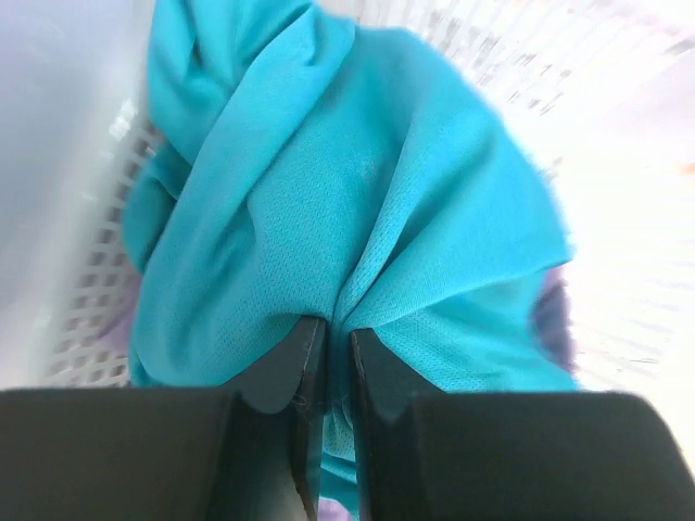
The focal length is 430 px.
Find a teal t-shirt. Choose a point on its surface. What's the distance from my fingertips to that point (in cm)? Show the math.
Where the fingertips would meet: at (335, 315), depth ~ 14.9 cm
Teal t-shirt: at (358, 185), depth ~ 14.4 cm
Ahead = object depth - fingertip depth = 14.4 - 14.9 = -0.5 cm
Right of the fingertips ~ 0.8 cm
Down from the fingertips ~ -4.5 cm
Straight-line distance = sqrt(ahead**2 + right**2 + down**2) = sqrt((-0.5)**2 + 0.8**2 + (-4.5)**2) = 4.6 cm
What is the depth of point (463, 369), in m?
0.148
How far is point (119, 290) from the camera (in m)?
0.203
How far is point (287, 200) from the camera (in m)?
0.141
